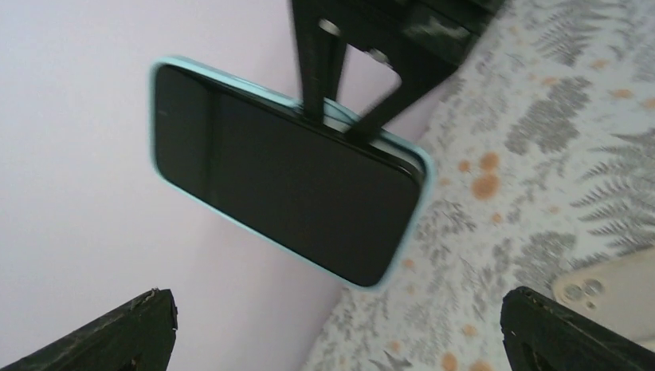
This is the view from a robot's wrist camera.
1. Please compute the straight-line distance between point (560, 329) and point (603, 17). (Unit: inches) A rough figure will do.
Roughly 23 in in a straight line.
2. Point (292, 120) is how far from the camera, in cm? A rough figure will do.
15 cm or so.
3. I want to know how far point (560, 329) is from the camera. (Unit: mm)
I'd estimate 70 mm.
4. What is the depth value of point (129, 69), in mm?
Approximately 372 mm.
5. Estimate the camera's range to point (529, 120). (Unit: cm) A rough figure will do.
It's 47 cm away.
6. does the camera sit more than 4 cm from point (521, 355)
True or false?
true
